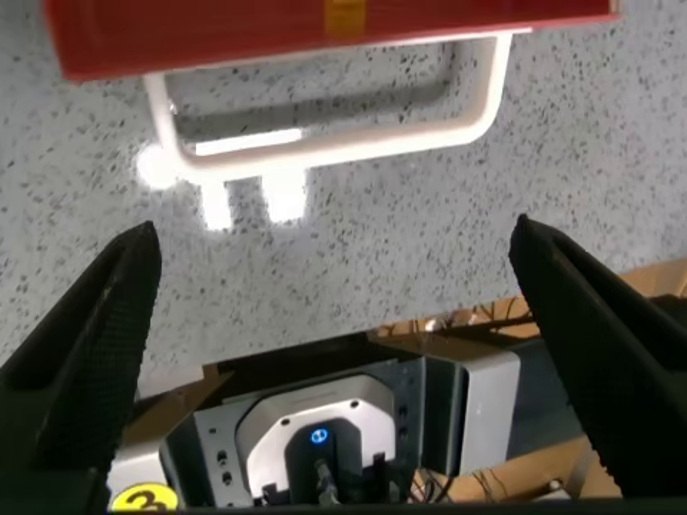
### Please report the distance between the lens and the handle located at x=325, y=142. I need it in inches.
7.8 in.

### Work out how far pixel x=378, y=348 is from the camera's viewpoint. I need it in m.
0.421 m.

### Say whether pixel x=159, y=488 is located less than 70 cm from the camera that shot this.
Yes.

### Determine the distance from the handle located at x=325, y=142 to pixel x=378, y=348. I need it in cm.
26.1 cm.

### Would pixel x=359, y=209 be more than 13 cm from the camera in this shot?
Yes.

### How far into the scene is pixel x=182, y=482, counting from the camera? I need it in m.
0.363 m.

